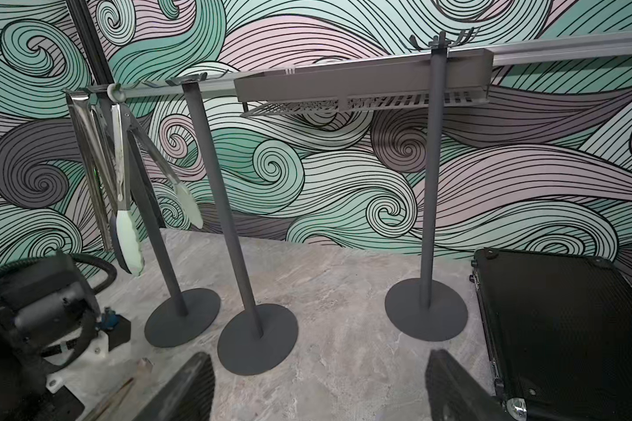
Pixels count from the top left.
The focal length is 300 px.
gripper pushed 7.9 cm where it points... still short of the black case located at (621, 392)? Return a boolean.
True

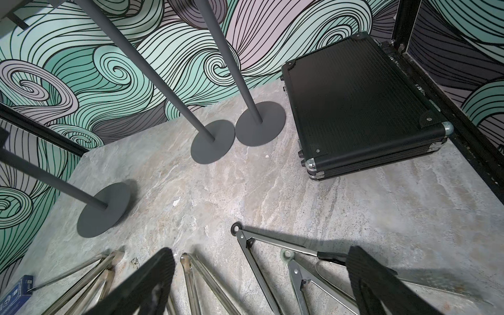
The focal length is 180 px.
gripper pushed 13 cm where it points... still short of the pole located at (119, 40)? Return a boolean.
True

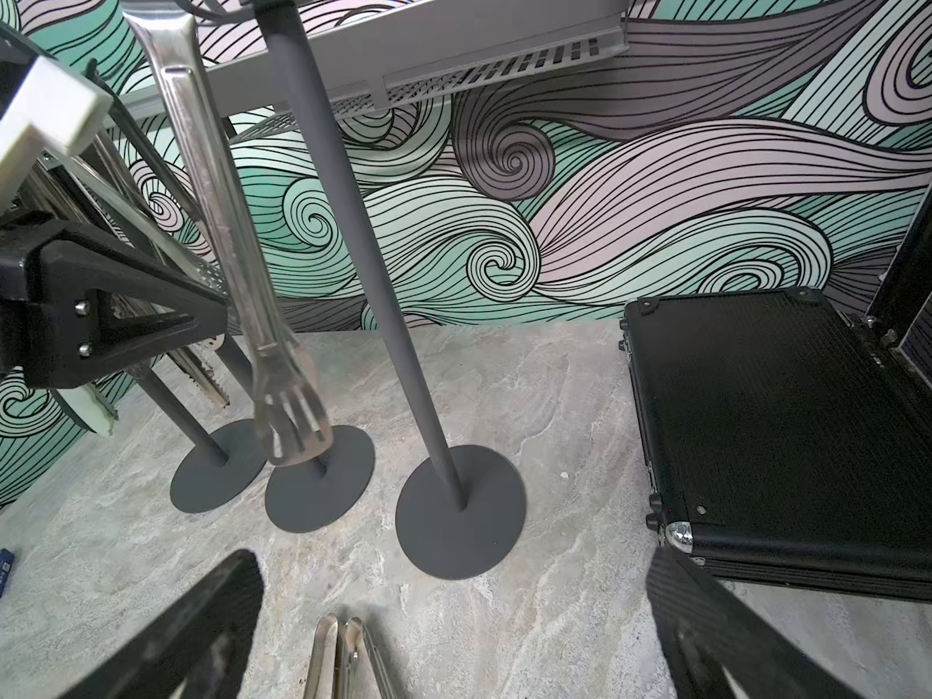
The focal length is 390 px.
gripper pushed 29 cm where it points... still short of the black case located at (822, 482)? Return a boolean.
False

